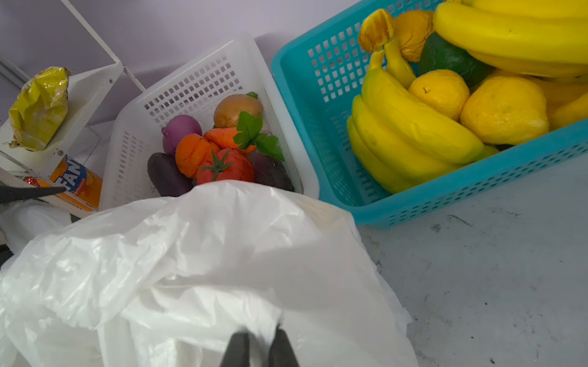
[request] What is the distance between the camera and the spot at pixel (188, 31)? Roughly is fine. Don't use digits.
[reply] fifty centimetres
[request] How far does the camera sit from the spot at pixel (113, 160)? Roughly is fine. Don't use digits.
[reply] thirty-nine centimetres
[request] Depth reading at the spot at pixel (321, 66)? Roughly is fine. Don't use digits.
[reply] forty centimetres
[request] Camera-to-spot at pixel (176, 74) range? Roughly is fine. Don't use digits.
[reply] forty-five centimetres
[request] Is it the spot at pixel (392, 127) or the spot at pixel (123, 18) that's farther from the camera?
[reply] the spot at pixel (123, 18)
[request] How far does the spot at pixel (352, 160) lie from the point of view of this shot? Roughly is fine. Don't use digits.
[reply] thirty-eight centimetres
[request] how far is the spot at pixel (176, 74) from the spot at pixel (188, 31) in real life
Roughly is fine. Don't use digits.
[reply] ten centimetres
